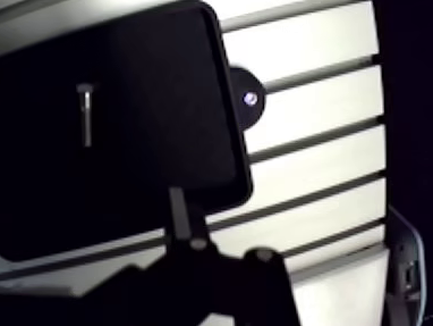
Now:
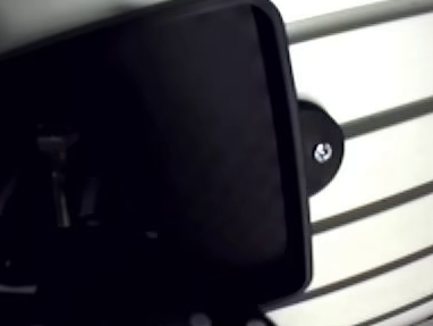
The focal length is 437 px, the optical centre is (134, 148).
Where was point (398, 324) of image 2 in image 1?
[337, 251]
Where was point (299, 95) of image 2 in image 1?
[232, 64]
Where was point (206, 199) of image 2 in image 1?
[178, 130]
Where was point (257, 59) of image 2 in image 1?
[206, 40]
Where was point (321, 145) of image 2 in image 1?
[249, 94]
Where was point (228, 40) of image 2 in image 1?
[187, 29]
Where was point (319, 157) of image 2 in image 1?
[248, 102]
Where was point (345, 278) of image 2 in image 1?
[285, 203]
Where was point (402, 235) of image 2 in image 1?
[325, 169]
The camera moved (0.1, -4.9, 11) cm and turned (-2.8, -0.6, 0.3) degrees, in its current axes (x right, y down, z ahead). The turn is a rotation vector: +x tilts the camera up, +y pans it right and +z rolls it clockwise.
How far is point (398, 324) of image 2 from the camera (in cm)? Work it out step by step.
Match in image 1: (337, 251)
Lens distortion: too large to triangulate
Depth ≈ 24.6 cm
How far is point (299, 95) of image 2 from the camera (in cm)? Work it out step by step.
Match in image 1: (232, 64)
Lens distortion: too large to triangulate
Depth ≈ 17.2 cm
